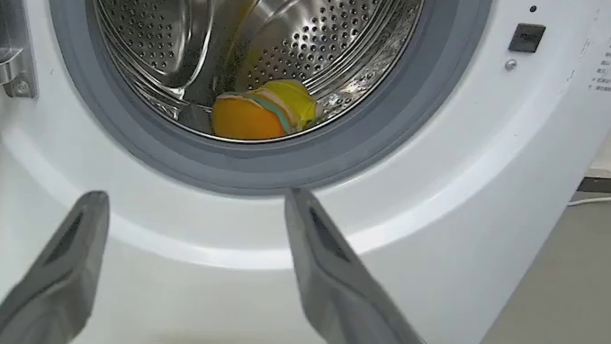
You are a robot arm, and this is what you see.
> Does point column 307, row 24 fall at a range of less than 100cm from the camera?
yes
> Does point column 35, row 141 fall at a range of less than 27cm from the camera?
no
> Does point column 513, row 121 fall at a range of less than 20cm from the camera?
no
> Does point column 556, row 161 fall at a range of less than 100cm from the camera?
yes
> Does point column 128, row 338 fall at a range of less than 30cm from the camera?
no
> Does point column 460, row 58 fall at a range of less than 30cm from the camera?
no
